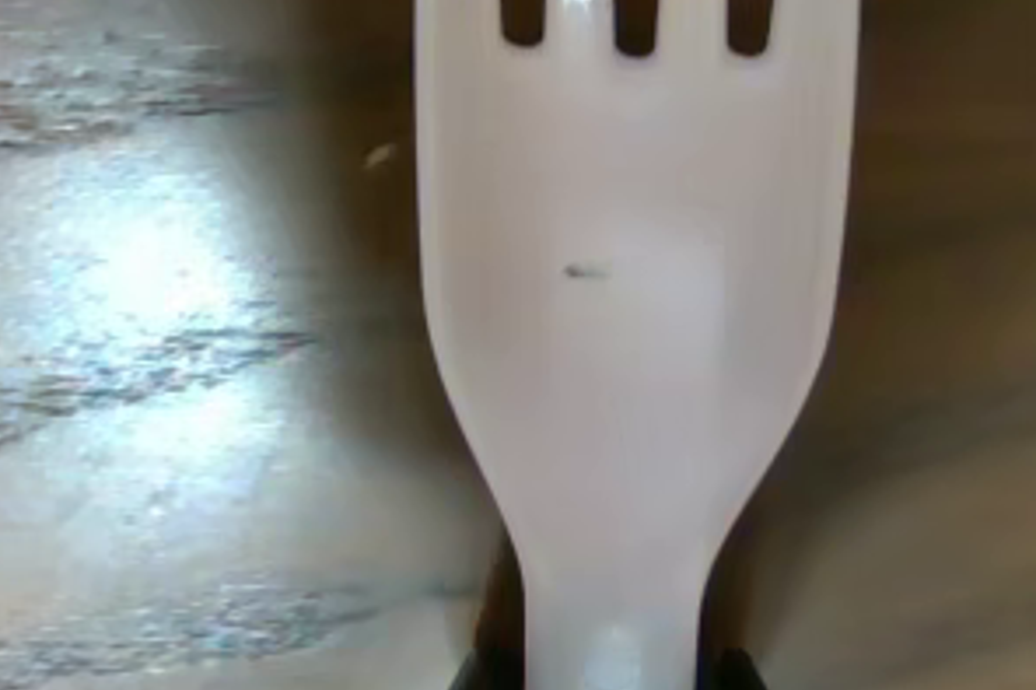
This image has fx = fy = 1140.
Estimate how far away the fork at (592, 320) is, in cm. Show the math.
True size ≈ 2.6 cm
Edge pixels: (427, 316), (826, 327)
Apparent size = √((826 − 427)² + (327 − 316)²) = 399 px
Depth = focal length × true size ÷ apparent size = 1140 × 2.6 ÷ 399 = 7.4 cm
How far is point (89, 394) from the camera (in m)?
0.081
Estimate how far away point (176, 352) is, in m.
0.079
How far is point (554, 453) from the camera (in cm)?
8.0
